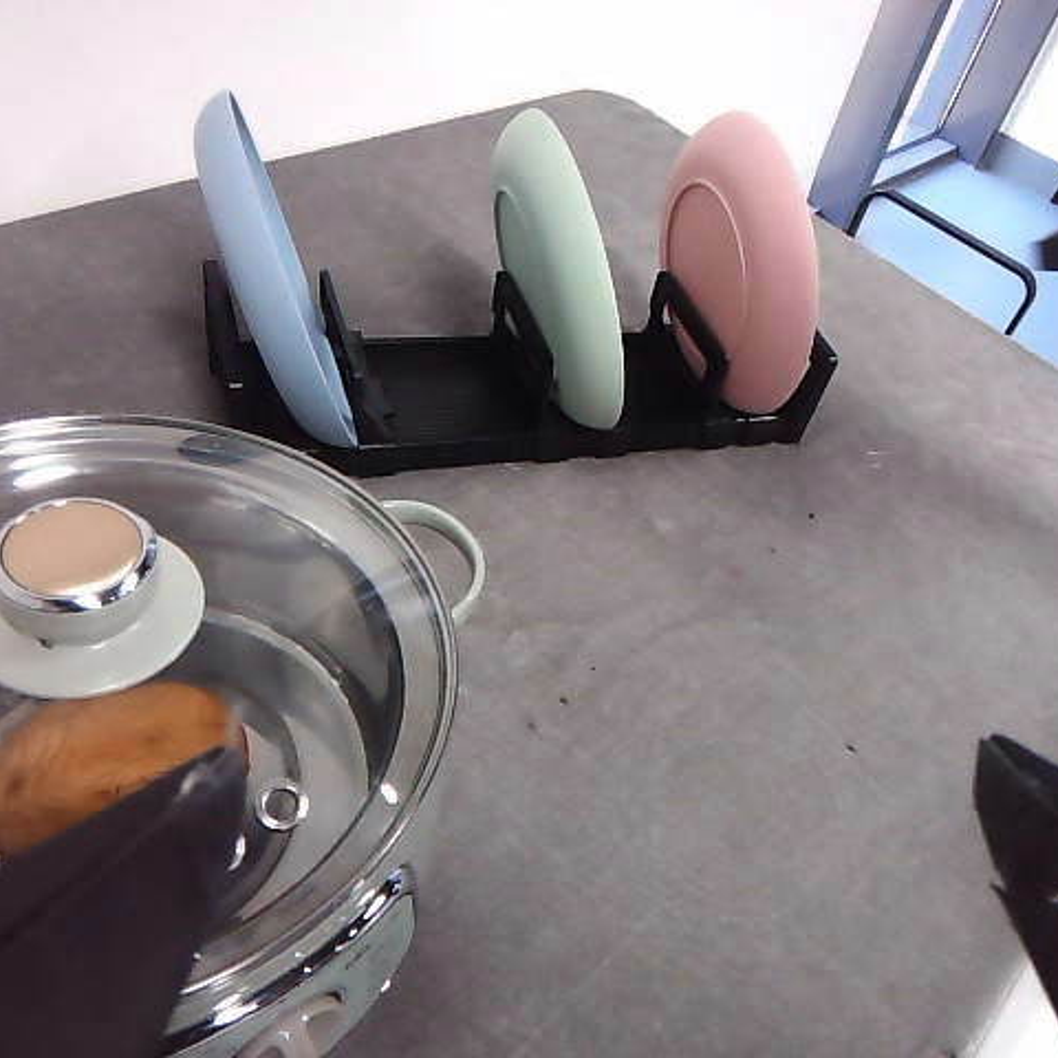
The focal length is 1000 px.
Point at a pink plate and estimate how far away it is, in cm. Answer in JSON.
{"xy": [739, 241], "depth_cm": 63.3}
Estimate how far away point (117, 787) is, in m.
0.359
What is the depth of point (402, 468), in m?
0.638
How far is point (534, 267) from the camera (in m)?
0.605
